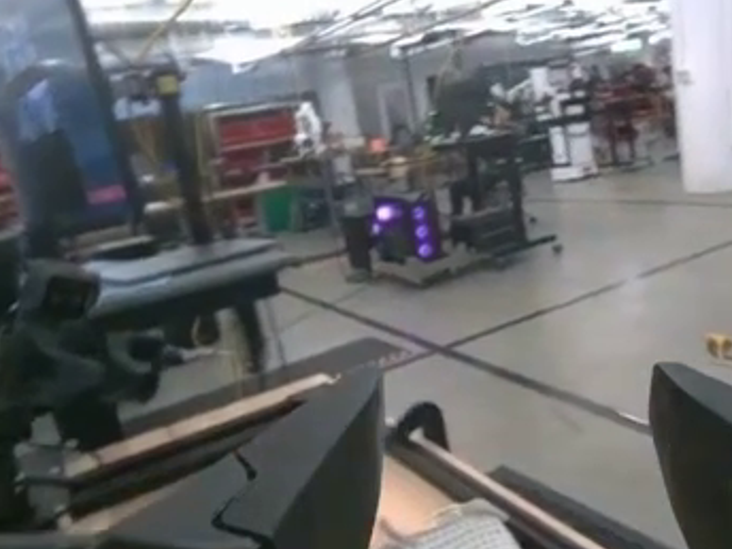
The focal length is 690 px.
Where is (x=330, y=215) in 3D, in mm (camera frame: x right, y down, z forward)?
(-274, -487, 5847)

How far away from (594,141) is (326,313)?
2.868 metres

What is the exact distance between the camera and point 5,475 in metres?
0.726

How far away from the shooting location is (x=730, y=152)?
199.47 inches

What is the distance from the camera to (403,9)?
5704mm

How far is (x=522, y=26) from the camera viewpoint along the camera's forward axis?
5.717 m

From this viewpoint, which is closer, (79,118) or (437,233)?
(79,118)

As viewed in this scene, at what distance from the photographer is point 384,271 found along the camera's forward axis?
5249 mm

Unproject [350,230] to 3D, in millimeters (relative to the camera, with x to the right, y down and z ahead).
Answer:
(-109, -344, 5523)

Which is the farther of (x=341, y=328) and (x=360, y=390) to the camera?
(x=341, y=328)

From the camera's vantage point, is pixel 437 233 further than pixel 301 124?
No

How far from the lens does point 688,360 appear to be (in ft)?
9.278

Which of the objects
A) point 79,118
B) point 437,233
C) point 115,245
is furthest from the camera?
point 437,233

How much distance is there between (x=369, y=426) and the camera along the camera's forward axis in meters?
0.094

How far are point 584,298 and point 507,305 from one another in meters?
0.450

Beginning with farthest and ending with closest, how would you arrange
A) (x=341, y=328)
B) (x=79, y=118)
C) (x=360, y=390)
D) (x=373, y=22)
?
(x=373, y=22), (x=341, y=328), (x=79, y=118), (x=360, y=390)

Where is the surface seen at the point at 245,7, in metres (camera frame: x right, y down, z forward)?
(-0.926, -2.096, 5.557)

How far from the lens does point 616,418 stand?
249.3 cm

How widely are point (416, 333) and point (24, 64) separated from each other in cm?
295.2

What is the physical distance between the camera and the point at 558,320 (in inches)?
142.97

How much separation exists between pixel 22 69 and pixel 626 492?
1876 mm

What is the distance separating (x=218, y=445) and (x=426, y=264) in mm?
4093

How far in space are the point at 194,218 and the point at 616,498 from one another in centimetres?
144.2
